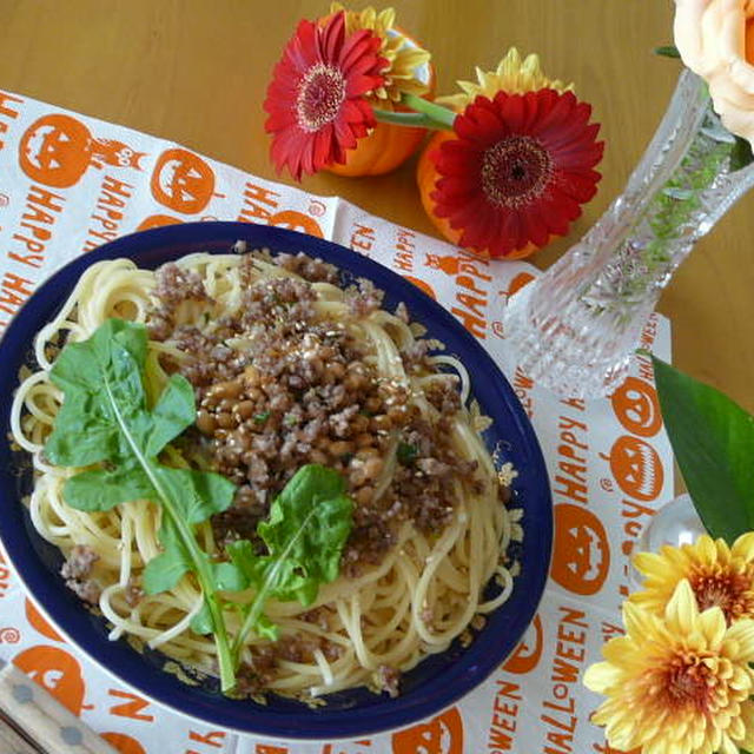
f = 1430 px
need width of the flower center disc @ (515, 171)
[millimeters]
34
which one closer to camera, the flower center disc @ (515, 171) or the ground meat topping @ (313, 408)?
ground meat topping
Estimate the ground meat topping @ (313, 408)'s real width, not how big it looks in the image. [millimeters]
121
Work out how far the orange pumpkin container @ (387, 133) is from the camera's viewpoint. [millimeters]
711
Tell me how long the orange pumpkin container @ (387, 133) is, end to end. [millimeters]
71
